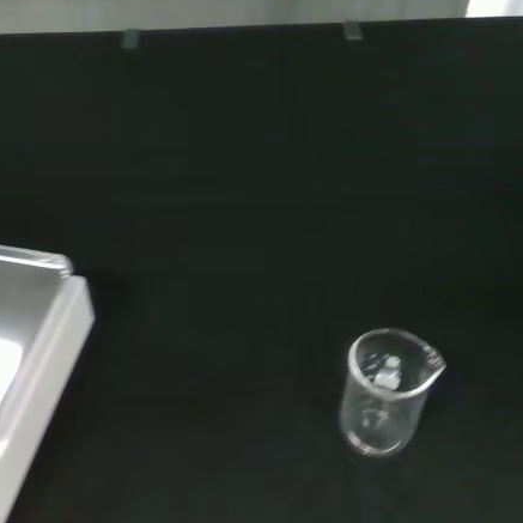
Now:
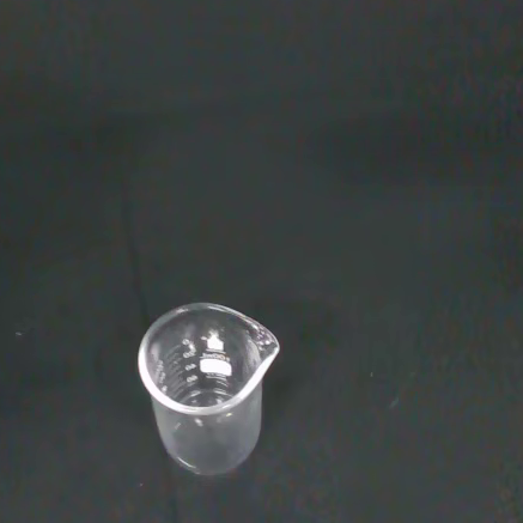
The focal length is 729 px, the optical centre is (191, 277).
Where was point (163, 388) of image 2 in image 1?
[353, 385]
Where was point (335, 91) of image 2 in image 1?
[480, 206]
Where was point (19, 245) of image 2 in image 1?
[236, 281]
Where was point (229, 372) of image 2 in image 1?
[397, 385]
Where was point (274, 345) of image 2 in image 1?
[442, 363]
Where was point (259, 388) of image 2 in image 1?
[427, 391]
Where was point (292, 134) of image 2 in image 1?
[444, 233]
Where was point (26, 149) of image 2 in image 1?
[242, 215]
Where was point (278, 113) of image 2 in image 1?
[434, 215]
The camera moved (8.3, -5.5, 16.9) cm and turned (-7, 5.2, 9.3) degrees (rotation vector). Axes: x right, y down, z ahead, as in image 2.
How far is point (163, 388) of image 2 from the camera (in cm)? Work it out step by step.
Same point in image 1: (353, 385)
Lens distortion: small
Without the rotation = (353, 385) rotated by (7, -5.2, -9.3) degrees = (292, 273)
Shift in x = 292 - 163 = 129 px
Pixels from centre = 292 - 191 = 101 px
Depth = (focal length * move right - pixels from centre * move ahead) / shift = (729 * 8.3 - 101 * 16.9) / 129 = (6050.7 - 1706.9) / 129 = 4343.8 / 129 = 33.7 cm
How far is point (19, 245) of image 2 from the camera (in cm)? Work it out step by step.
Same point in image 1: (236, 281)
Lens distortion: small
Without the rotation = (236, 281) rotated by (7, -5.2, -9.3) degrees = (163, 190)
Shift in x = 163 - 19 = 144 px
Pixels from centre = 163 - 191 = -28 px
Depth = (focal length * move right - pixels from centre * move ahead) / shift = (729 * 8.3 - (-28) * 16.9) / 144 = (6050.7 - (-473.2)) / 144 = 6523.9 / 144 = 45.3 cm
